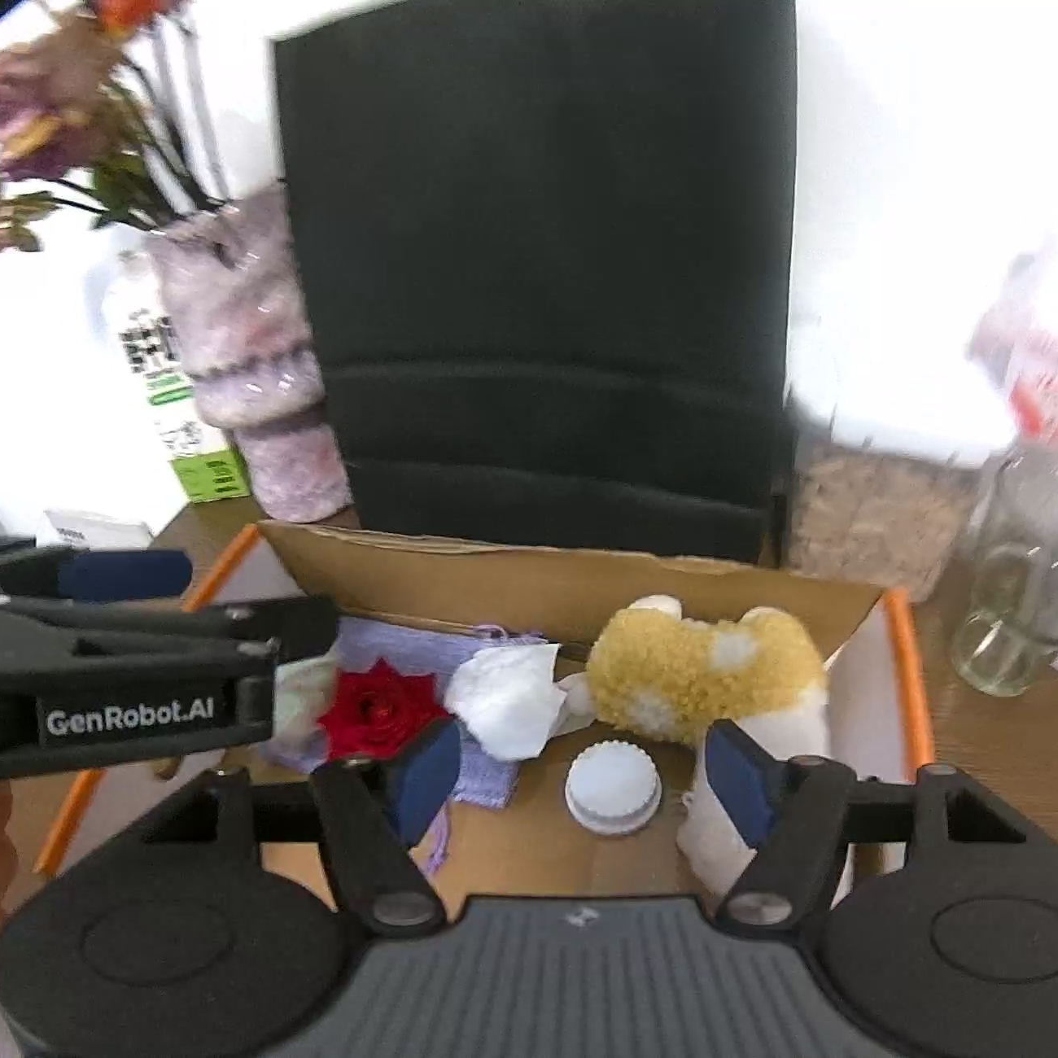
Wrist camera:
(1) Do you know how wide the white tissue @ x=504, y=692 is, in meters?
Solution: 0.052
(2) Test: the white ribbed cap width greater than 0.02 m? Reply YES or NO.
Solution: YES
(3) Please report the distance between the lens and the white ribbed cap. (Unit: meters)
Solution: 0.239
